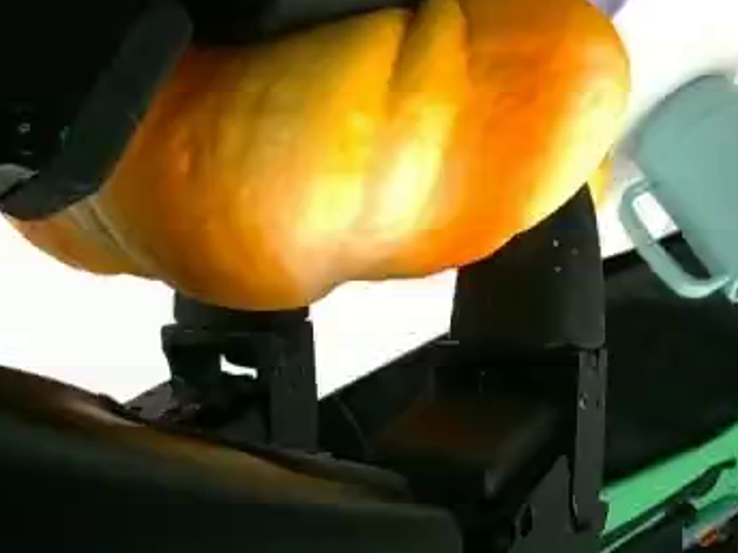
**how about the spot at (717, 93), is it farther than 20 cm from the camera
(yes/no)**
yes

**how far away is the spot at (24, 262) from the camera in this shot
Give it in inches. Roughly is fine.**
approximately 11 in

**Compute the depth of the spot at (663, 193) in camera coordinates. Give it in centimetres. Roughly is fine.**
approximately 41 cm

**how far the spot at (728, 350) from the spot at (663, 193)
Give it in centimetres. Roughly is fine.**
approximately 45 cm

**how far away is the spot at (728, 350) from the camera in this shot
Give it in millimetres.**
approximately 790 mm

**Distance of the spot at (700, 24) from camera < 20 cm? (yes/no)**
no

